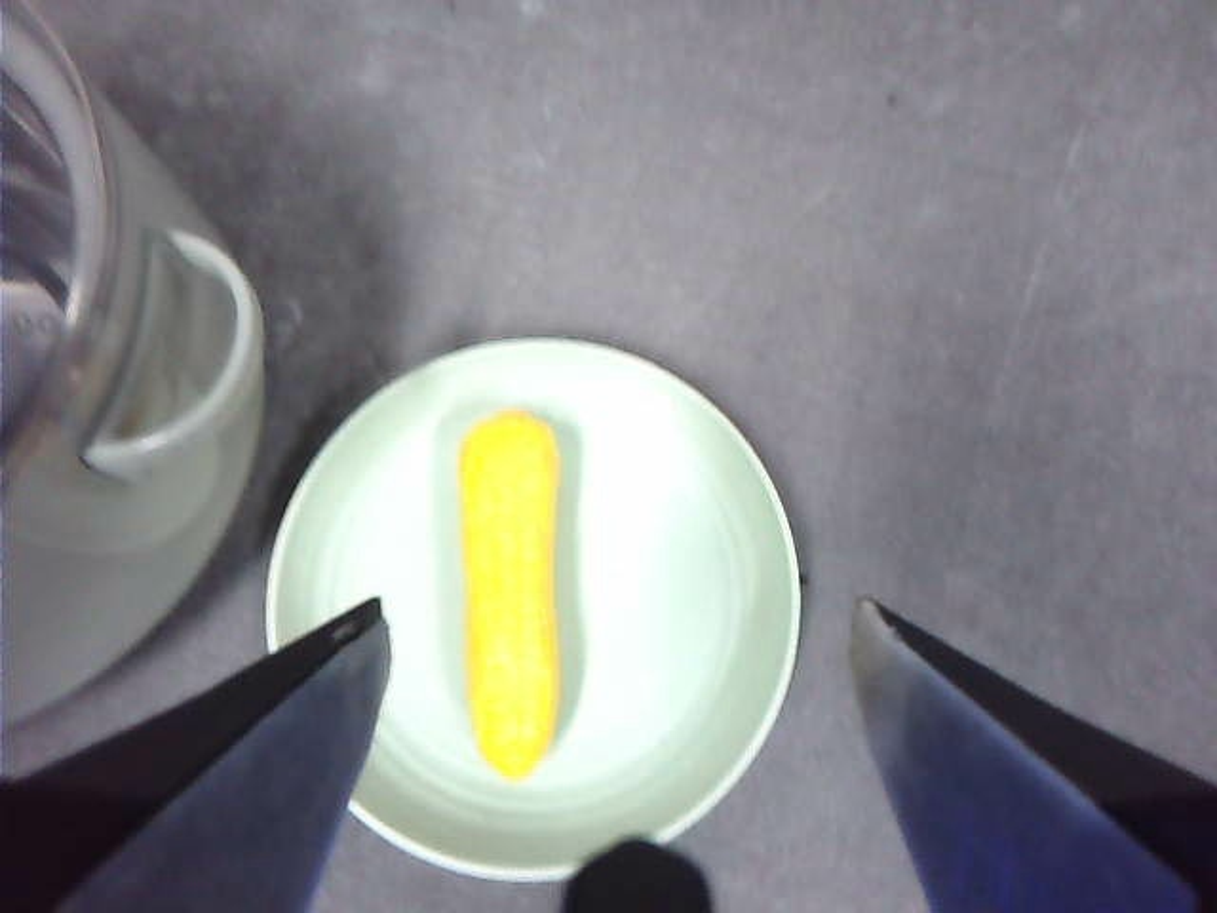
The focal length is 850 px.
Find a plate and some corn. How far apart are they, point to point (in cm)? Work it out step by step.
Plate: at (674, 569), depth: about 35.1 cm
Corn: at (508, 455), depth: about 32.6 cm
Gap across the image: about 8.0 cm
Depth gap = 35.1 - 32.6 = 2.5 cm
Distance = sqrt(gap across the image^2 + depth gap^2) = sqrt(8.0^2 + 2.5^2) = 8.4 cm
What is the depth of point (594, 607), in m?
0.346
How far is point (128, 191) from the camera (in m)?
0.249
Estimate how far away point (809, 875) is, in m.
0.324
